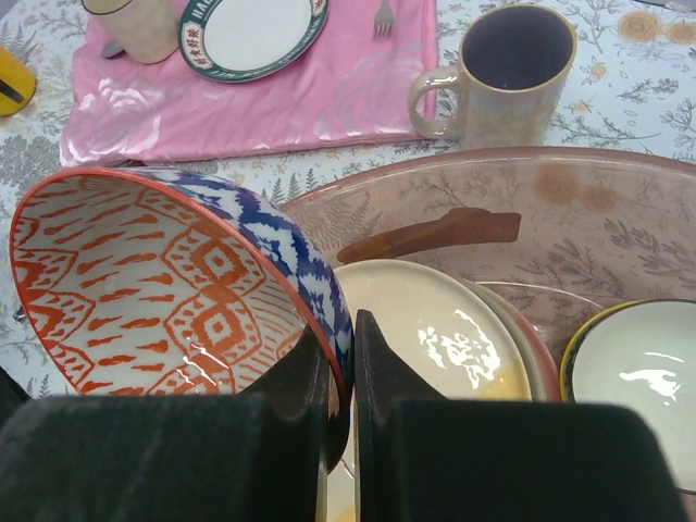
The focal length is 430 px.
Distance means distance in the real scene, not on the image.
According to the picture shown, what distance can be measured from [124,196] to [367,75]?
0.408 metres

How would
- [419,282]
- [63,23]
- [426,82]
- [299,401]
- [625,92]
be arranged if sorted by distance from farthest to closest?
1. [63,23]
2. [625,92]
3. [426,82]
4. [419,282]
5. [299,401]

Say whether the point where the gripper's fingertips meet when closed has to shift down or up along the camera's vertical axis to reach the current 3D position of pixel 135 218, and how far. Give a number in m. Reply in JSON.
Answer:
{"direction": "up", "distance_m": 0.035}

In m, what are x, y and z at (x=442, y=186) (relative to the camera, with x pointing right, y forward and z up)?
(0.061, 0.277, 0.051)

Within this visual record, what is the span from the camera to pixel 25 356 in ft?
1.560

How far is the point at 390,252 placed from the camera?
0.347 m

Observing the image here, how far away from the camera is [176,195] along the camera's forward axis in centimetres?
9.8

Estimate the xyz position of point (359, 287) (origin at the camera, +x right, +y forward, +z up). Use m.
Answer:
(0.009, 0.334, -0.017)

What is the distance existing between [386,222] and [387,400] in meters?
0.242

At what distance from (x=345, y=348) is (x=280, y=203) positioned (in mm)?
371

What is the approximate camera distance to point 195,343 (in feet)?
0.563

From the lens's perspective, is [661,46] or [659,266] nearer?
[659,266]

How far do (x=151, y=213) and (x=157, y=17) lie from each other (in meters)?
0.504

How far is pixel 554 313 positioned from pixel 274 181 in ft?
1.026

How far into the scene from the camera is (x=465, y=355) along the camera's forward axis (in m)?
0.298

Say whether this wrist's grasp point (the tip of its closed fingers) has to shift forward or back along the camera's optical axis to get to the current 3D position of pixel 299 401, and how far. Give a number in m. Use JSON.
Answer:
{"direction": "back", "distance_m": 0.077}

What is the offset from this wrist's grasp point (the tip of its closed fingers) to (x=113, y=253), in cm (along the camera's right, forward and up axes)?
(-8.1, 0.0, 2.3)

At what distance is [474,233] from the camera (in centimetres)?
34.1

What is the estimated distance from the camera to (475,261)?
0.402m

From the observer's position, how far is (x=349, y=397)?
10.8 cm

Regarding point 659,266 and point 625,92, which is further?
point 625,92

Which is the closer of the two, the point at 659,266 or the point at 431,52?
the point at 659,266

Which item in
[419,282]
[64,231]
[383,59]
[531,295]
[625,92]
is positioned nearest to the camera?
[64,231]

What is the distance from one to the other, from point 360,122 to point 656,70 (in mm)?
298

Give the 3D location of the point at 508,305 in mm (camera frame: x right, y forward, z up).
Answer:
(128, 340, -31)

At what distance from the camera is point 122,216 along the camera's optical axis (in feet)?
0.455

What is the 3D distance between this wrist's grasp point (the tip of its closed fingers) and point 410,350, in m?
0.173
